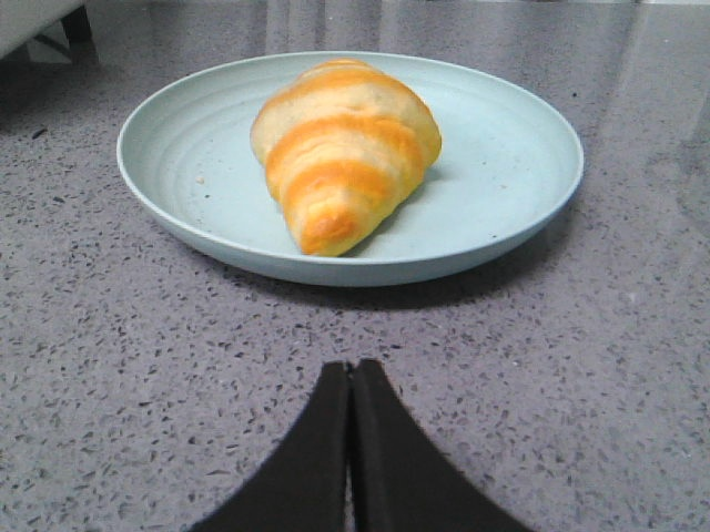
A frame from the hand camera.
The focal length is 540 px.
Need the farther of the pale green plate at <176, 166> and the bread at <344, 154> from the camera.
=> the pale green plate
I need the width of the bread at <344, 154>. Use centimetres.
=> 7.4 centimetres
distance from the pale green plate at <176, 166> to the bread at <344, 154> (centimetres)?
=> 9.2 centimetres
